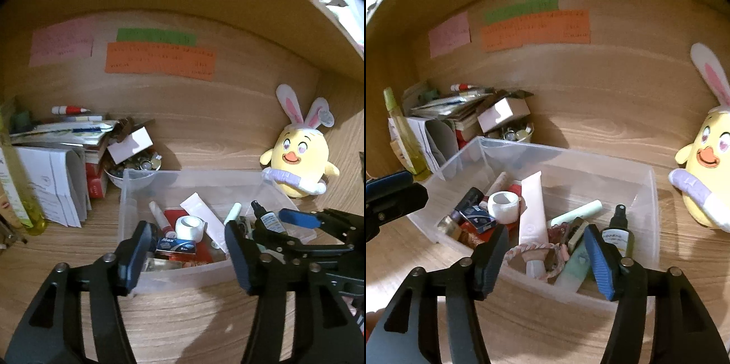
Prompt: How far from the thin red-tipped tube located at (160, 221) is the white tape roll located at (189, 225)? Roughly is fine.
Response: 4cm

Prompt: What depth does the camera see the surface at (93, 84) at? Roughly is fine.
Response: 25cm

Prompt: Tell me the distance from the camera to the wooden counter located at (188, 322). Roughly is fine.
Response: 15cm

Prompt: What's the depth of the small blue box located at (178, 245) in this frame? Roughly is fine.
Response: 21cm

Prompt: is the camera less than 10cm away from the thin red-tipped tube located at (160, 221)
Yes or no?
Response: No

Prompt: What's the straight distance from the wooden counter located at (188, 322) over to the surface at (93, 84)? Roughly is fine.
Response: 40cm

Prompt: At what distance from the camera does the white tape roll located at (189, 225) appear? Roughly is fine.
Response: 24cm

